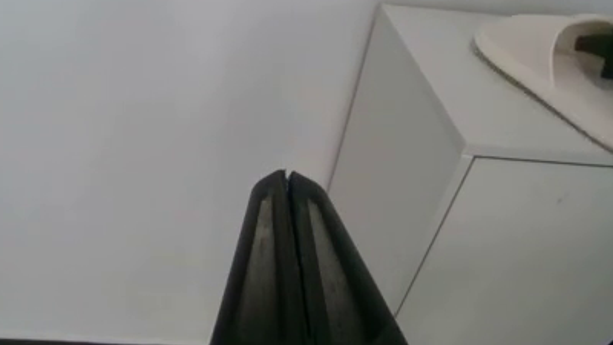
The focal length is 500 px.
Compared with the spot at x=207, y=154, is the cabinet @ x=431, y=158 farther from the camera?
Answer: no
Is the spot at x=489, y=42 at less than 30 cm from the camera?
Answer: no
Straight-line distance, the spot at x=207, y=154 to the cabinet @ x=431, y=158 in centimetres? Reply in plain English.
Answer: Straight-line distance, the spot at x=207, y=154 to the cabinet @ x=431, y=158: 36.0 cm.
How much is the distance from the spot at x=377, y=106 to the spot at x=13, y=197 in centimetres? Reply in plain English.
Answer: In the real scene, the spot at x=377, y=106 and the spot at x=13, y=197 are separated by 53.2 cm, point to point.
